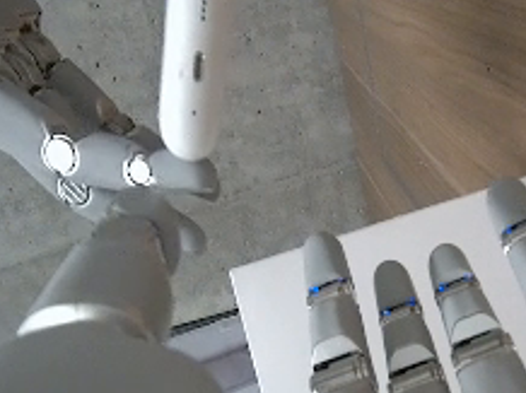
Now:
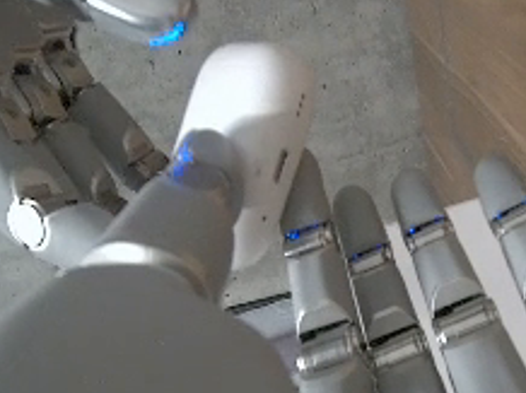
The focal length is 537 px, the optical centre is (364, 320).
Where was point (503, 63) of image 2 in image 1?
[420, 97]
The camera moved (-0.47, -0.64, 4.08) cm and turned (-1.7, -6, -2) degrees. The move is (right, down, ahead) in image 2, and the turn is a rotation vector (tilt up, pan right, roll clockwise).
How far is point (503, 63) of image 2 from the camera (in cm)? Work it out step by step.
Match in image 1: (420, 97)
Lens distortion: small, but non-square pixels can throw off triangulation
Depth ≈ 47.6 cm
